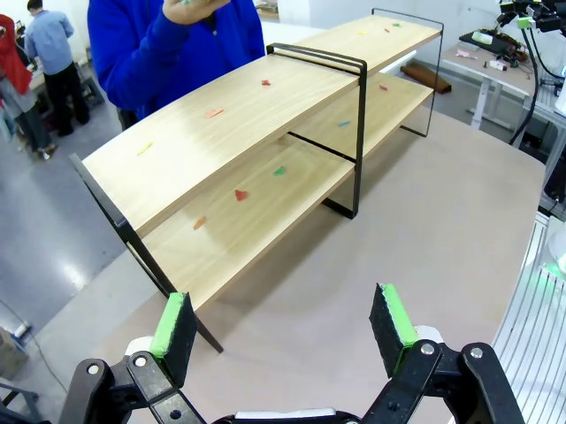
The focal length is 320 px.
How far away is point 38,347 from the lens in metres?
1.44

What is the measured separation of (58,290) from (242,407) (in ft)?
6.15

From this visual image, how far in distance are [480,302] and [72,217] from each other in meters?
2.59

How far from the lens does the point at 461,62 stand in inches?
58.37

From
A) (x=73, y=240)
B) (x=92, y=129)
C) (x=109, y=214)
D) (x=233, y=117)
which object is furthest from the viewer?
(x=92, y=129)

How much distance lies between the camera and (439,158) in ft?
2.69

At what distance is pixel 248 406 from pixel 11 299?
2268mm

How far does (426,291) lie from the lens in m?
0.57

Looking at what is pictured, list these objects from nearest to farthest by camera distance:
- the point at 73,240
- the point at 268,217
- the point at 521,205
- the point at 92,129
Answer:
the point at 268,217, the point at 521,205, the point at 73,240, the point at 92,129

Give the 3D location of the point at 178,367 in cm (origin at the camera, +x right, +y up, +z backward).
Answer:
(-4.0, -5.7, -10.8)

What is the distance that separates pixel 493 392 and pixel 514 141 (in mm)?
2108

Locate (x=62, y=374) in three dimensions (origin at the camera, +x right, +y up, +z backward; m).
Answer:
(-1.223, -0.874, -1.319)

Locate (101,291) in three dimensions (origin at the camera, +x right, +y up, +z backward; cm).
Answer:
(-108.0, -44.4, -166.0)

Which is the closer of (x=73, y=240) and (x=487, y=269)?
(x=487, y=269)

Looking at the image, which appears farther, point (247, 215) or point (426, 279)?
point (426, 279)

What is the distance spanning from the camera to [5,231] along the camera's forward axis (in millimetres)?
2102

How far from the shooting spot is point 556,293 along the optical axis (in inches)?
24.97

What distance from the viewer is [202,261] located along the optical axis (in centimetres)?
47.8

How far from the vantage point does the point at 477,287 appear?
560mm

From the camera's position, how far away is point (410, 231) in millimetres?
670

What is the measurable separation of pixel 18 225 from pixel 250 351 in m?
2.79

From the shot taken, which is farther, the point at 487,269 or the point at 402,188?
the point at 402,188

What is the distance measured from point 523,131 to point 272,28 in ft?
5.57
